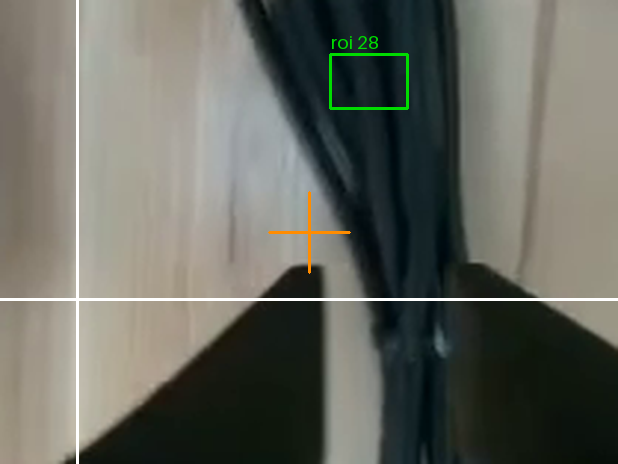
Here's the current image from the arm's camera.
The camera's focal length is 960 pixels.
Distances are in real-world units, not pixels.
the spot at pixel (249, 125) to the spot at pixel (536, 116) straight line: 53 mm
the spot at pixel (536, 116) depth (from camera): 166 mm
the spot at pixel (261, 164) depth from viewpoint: 180 mm
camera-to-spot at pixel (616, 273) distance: 167 mm
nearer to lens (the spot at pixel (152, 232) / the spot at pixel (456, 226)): the spot at pixel (456, 226)
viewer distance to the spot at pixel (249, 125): 180 mm
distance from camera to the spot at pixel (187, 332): 190 mm
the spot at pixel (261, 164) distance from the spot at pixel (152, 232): 26 mm
